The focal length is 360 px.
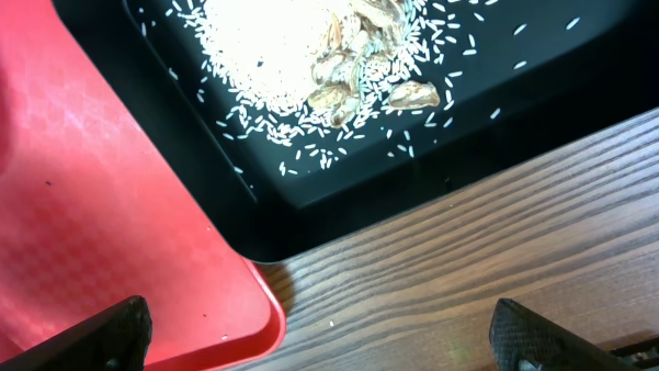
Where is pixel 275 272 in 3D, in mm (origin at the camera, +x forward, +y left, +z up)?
(268, 41, -66)

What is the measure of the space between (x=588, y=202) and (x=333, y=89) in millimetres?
171

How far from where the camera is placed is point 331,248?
0.254m

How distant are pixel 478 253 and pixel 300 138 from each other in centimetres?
14.3

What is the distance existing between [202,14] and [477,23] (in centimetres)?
14.6

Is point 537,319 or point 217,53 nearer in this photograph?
point 537,319

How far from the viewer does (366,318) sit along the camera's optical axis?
27.9 centimetres

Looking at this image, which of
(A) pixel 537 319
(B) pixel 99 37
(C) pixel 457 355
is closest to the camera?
(A) pixel 537 319

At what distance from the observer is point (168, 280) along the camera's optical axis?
0.279 metres

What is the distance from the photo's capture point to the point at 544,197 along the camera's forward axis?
0.729ft

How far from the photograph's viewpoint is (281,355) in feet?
1.003

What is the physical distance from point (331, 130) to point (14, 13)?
197 millimetres

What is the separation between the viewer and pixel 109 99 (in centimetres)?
21.9

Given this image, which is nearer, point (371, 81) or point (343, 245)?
point (371, 81)

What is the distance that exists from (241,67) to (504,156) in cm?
15.1

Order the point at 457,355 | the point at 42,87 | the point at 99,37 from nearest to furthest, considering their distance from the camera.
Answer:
the point at 99,37 → the point at 42,87 → the point at 457,355

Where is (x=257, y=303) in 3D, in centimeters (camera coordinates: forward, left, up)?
(28.0, 5.7, -9.3)

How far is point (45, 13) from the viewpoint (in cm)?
20.0

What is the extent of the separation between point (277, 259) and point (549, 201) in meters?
0.172

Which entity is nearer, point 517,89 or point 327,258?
point 517,89

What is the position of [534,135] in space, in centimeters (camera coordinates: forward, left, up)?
(18.6, -10.6, 2.6)

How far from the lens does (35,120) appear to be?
230 mm

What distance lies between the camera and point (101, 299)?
29.7 cm
